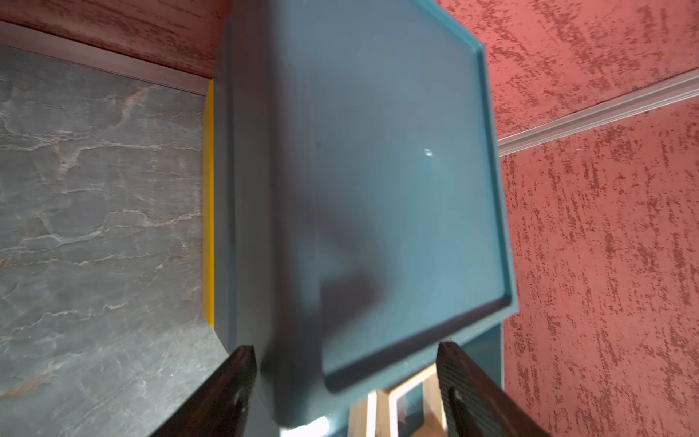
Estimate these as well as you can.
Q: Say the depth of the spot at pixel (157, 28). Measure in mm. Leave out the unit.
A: 237
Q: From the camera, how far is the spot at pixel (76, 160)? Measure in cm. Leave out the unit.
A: 21.6
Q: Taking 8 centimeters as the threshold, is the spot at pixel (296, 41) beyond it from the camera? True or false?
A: true
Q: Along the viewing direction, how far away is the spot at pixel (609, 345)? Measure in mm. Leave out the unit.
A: 497
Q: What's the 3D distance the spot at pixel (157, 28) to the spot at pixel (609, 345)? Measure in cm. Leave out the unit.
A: 87.1
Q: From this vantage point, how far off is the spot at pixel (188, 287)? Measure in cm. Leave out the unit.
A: 25.3
